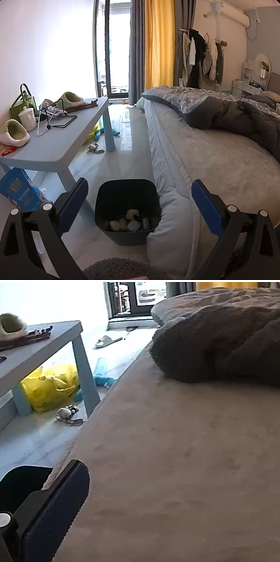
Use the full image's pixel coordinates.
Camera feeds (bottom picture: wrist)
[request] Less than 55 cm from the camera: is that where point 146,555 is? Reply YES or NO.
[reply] YES
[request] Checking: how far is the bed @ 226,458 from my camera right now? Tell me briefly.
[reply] I'd say 35.4 cm.
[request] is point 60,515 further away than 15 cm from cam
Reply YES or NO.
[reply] NO
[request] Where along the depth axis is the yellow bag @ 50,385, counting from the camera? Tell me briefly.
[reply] The depth is 141.0 cm.
